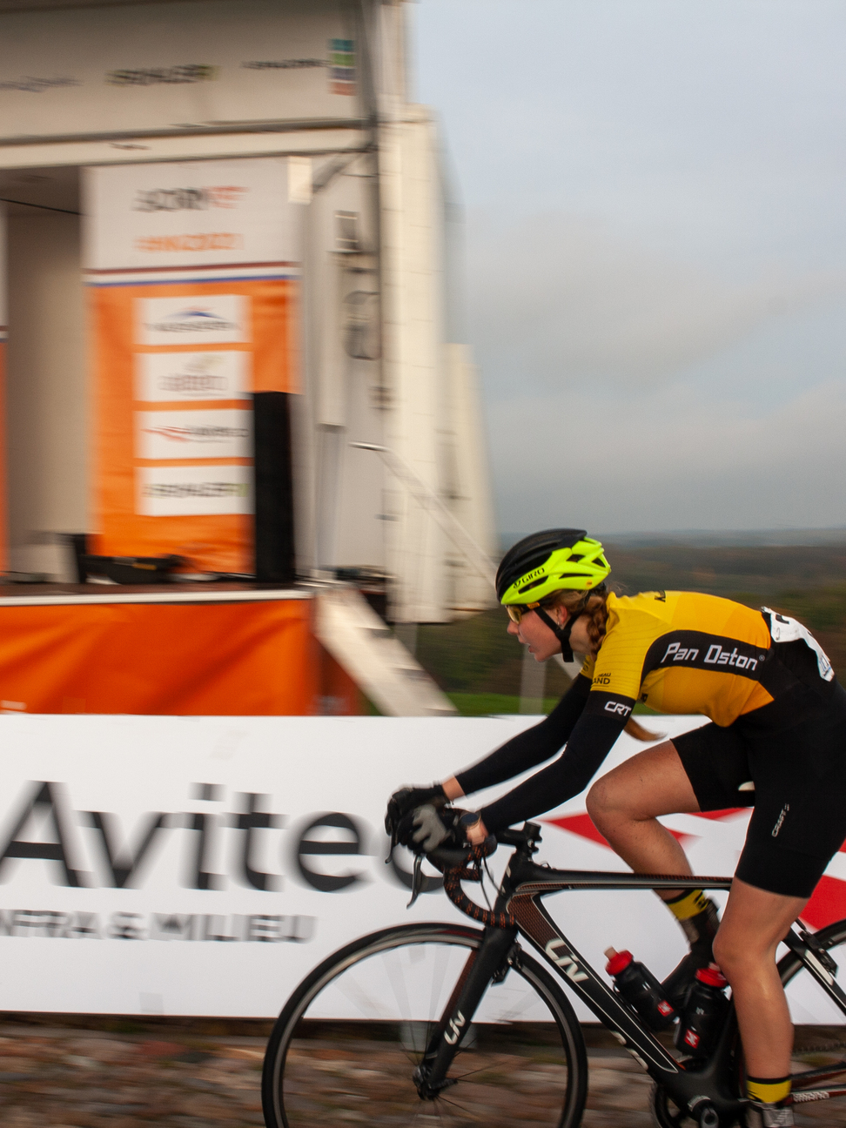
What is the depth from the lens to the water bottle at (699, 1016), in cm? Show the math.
Edge pixels: (720, 971), (682, 1053)
Real span across the line of sight ≈ 21.2 cm
Span in pixels = √((720 - 682)² + (1053 - 971)²) = 90 px
Focal length ≈ 1150 px
Distance = focal length · real span / span in pixels = 1150 · 21.2 / 90 = 270.9 cm
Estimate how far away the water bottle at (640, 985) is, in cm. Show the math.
Edge pixels: (606, 950), (672, 1025)
Real span across the line of sight ≈ 23.4 cm
Span in pixels = √((672 - 606)² + (1025 - 950)²) = 100 px
Distance = focal length · real span / span in pixels = 1150 · 23.4 / 100 = 269.1 cm
